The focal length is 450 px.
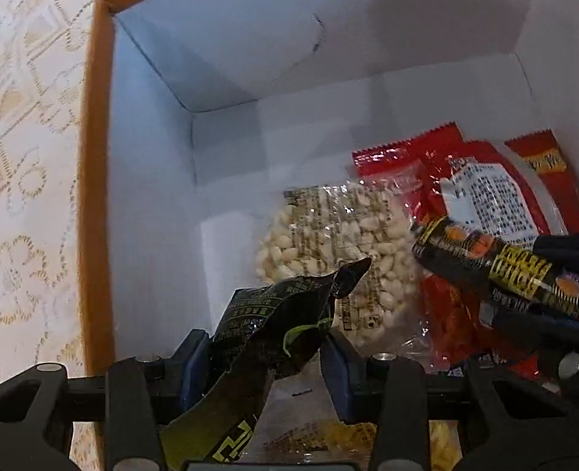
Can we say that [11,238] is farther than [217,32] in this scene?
Yes

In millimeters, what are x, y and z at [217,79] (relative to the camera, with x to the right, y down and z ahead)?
(-38, -83, 229)

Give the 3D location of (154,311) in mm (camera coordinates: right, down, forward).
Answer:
(-51, 29, 163)

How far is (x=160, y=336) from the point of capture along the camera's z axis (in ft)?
0.53

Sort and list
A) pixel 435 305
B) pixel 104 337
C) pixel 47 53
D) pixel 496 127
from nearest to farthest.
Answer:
pixel 104 337 → pixel 435 305 → pixel 496 127 → pixel 47 53

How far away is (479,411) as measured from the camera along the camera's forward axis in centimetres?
7.7

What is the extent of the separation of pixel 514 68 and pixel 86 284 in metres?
0.25

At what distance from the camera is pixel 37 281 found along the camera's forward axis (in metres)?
0.25

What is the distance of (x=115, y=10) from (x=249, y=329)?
0.466 feet

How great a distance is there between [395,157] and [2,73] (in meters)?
0.33

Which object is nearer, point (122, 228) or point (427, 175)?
point (122, 228)

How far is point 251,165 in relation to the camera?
24.5 centimetres

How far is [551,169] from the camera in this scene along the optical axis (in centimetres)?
20.2

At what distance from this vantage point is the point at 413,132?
0.23 m

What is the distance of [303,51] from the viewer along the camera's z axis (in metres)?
0.22

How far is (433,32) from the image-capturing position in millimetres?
214

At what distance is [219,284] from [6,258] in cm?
15.9

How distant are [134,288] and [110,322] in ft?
0.07

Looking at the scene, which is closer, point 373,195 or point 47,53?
point 373,195

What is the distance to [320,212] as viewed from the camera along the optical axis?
0.656 ft

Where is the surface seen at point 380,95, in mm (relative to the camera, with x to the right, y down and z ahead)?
(52, -79, 242)

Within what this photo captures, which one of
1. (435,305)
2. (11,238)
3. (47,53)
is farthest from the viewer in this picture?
(47,53)

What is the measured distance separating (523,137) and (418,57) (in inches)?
2.91
